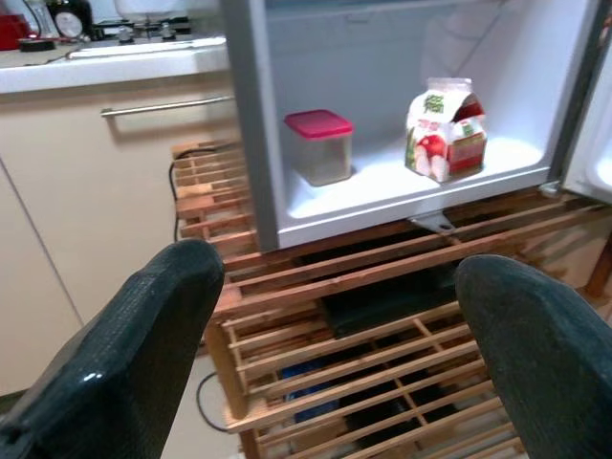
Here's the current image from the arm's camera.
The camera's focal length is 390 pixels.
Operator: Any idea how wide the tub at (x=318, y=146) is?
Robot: I'd put it at 7.4cm.
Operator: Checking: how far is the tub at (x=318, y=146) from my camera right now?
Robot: Approximately 43.2cm.
